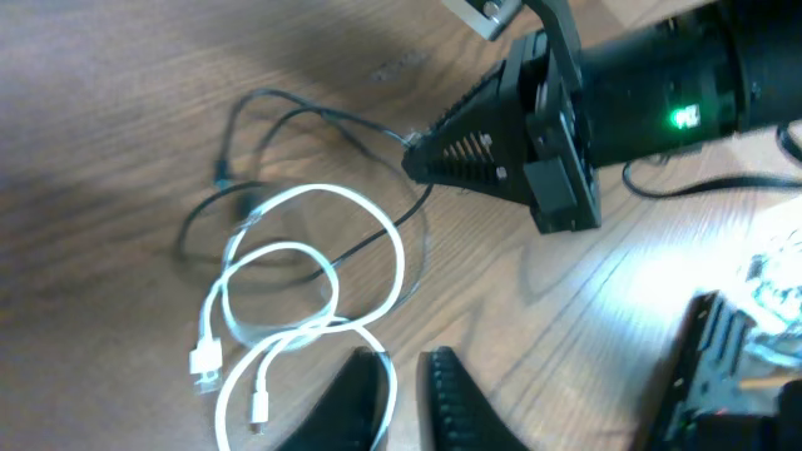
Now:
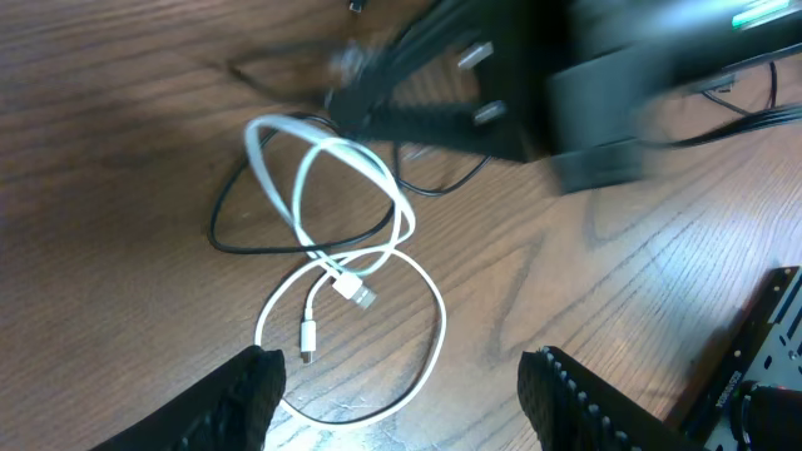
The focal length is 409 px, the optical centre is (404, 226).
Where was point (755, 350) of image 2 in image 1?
[691, 378]
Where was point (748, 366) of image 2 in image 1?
[687, 394]
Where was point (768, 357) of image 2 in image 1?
[705, 383]
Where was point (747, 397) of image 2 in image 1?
[691, 426]
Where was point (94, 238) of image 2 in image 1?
[31, 373]
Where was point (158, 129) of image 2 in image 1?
[98, 253]
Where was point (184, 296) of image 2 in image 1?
[131, 417]
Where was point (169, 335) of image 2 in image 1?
out of view
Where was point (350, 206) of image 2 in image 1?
[294, 300]
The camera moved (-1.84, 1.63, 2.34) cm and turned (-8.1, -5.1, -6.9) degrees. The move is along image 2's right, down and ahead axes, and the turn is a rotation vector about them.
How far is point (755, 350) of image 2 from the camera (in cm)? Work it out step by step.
In image 1: (691, 378)
Lens distortion: small
Corrected for the turn = (691, 378) rotated by (8.1, 5.1, 6.9) degrees = (715, 358)
Disparity in x = 715 - 755 = -40 px
Pixels from centre = 715 - 404 = 311 px
Depth = (focal length × move right - pixels from centre × move ahead) / disparity = (409 × (-1.84) - 311 × 2.34) / (-40) = (-752.56 - 727.74) / (-40) = -1480.3 / (-40) = 37.0 cm
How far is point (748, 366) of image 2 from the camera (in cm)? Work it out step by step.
In image 1: (687, 394)
Lens distortion: small
Corrected for the turn = (687, 394) rotated by (8.1, 5.1, 6.9) degrees = (707, 373)
Disparity in x = 707 - 748 = -41 px
Pixels from centre = 707 - 404 = 303 px
Depth = (focal length × move right - pixels from centre × move ahead) / disparity = (409 × (-1.84) - 303 × 2.34) / (-41) = (-752.56 - 709.02) / (-41) = -1461.58 / (-41) = 35.6 cm
